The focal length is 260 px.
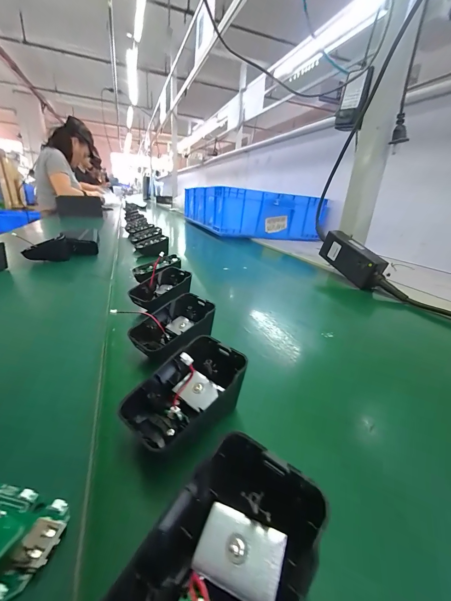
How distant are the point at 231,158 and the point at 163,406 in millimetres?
1840

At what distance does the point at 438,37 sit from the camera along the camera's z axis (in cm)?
47.4

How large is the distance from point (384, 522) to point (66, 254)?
0.683 metres

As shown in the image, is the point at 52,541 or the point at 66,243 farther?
the point at 66,243

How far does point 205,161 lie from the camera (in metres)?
2.266

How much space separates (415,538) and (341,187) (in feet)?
2.942

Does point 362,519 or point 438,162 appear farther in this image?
point 438,162

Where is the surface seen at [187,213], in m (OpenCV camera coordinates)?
(-0.178, -0.406, 1.236)

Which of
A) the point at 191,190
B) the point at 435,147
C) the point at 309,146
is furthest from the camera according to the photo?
the point at 191,190

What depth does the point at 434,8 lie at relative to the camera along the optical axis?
0.425 meters

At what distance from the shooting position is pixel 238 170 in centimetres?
168.3

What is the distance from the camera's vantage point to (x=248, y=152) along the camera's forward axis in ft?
4.972

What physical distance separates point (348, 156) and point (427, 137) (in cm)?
22.6

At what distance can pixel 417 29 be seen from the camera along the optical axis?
1.203 ft

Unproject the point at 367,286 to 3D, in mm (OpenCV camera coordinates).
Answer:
(228, -23, 424)

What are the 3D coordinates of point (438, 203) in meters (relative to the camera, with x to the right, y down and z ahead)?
(0.514, -0.235, 0.638)

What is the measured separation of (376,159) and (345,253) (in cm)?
23.4

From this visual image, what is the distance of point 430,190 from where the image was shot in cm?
64.9

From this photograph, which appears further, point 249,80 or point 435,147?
point 249,80

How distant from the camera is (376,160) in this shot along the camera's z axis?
1.728ft

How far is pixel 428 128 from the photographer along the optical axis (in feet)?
2.055

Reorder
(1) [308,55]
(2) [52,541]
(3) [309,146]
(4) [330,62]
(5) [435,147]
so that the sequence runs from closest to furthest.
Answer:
(2) [52,541] < (5) [435,147] < (3) [309,146] < (1) [308,55] < (4) [330,62]

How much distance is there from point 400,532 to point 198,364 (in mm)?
477
